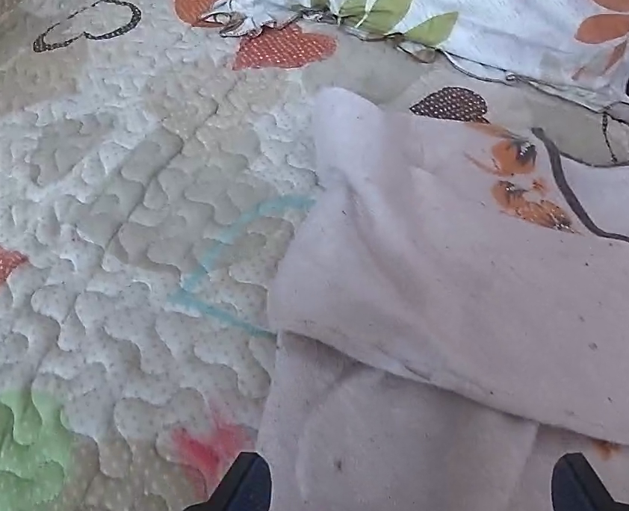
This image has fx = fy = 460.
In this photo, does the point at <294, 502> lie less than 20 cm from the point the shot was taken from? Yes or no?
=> Yes.
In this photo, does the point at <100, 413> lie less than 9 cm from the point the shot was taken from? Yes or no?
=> No.
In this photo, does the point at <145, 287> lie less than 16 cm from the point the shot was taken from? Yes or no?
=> No.
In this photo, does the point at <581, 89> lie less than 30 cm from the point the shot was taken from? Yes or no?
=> No.
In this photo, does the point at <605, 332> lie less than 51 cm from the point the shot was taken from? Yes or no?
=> Yes.
